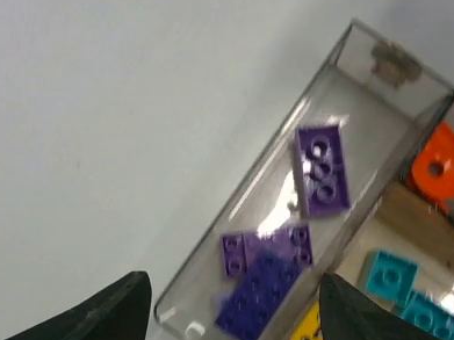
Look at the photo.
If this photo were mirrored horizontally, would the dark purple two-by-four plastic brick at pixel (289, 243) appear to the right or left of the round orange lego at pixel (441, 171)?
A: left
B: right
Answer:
B: right
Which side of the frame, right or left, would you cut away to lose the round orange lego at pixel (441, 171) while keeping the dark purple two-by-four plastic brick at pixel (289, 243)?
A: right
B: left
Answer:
A: right
